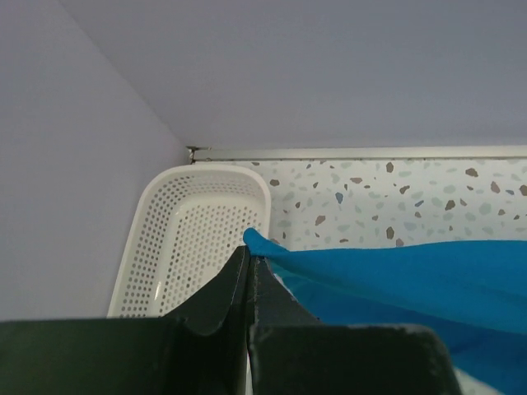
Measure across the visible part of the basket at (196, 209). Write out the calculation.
True size ≈ 28.2 cm
Edge pixels: (116, 282), (254, 172)
Size in pixels = sqrt((254 - 116)^2 + (282 - 172)^2) = 176 px
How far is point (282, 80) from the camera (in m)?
0.471
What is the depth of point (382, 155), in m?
0.573
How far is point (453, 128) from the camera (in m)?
0.514
